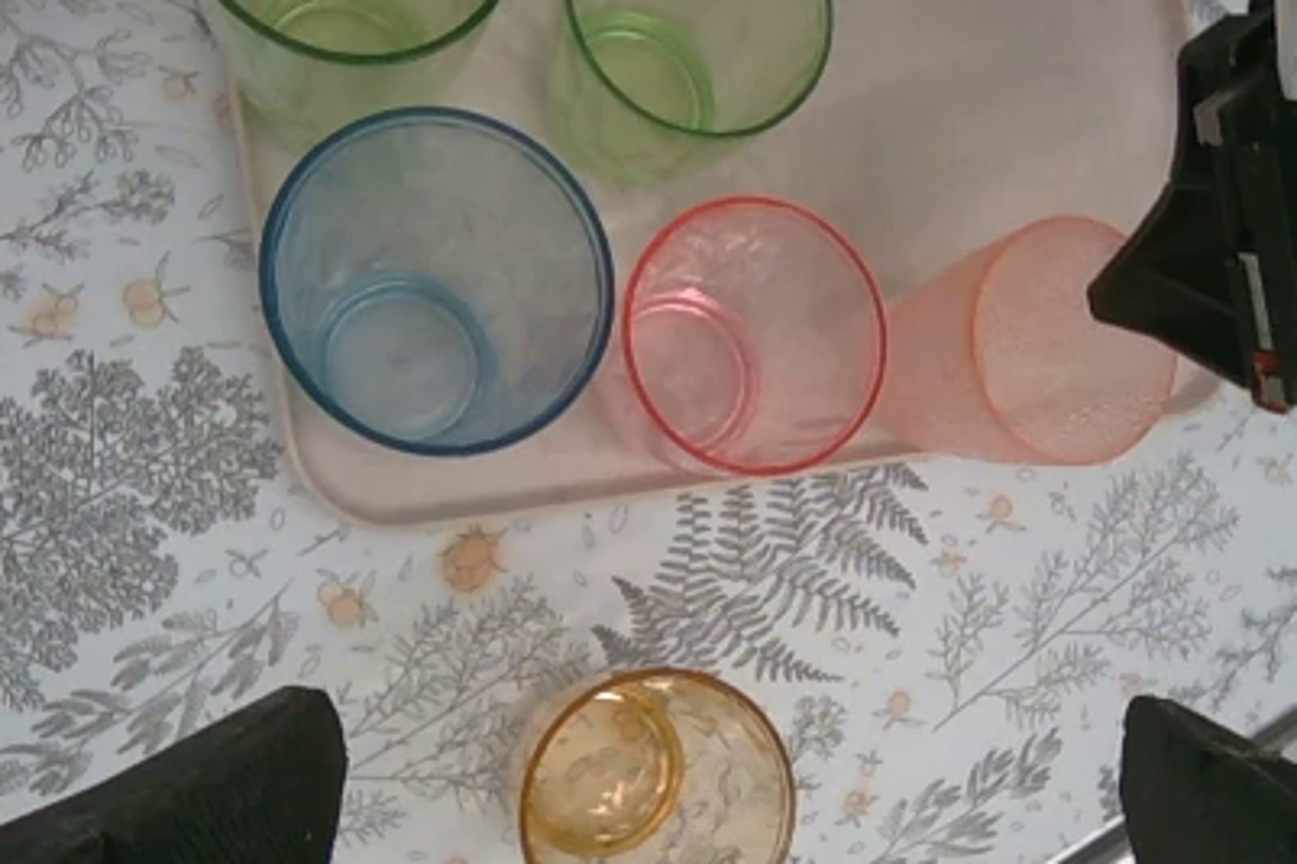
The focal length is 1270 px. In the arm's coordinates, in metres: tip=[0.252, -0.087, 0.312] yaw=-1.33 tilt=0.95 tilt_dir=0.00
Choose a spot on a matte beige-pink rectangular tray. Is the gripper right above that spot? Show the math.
Matte beige-pink rectangular tray: pixel (988, 8)
Going straight down, the gripper lands at: (466, 647)
Error right in the picture ~ 0.203 m
Error up in the picture ~ 0.254 m
Picture right, in the arm's axes = (cos(yaw), sin(yaw)) = (cos(-1.33), sin(-1.33)) = (0.238, -0.971)
Picture up, in the arm's axes = (-sin(yaw), cos(yaw)) = (0.971, 0.238)
Move = error right * picture right + error up * picture up = 0.203 * (0.238, -0.971) + 0.254 * (0.971, 0.238) = (0.295, -0.137) m
Goal = tip + move = (0.252, -0.087) + (0.295, -0.137) = (0.547, -0.224) m
Length of the move = sqrt(0.295**2 + (-0.137)**2) = 0.325 m
Lined up (within 0.02 m)? 0.325 >= 0.02, so no
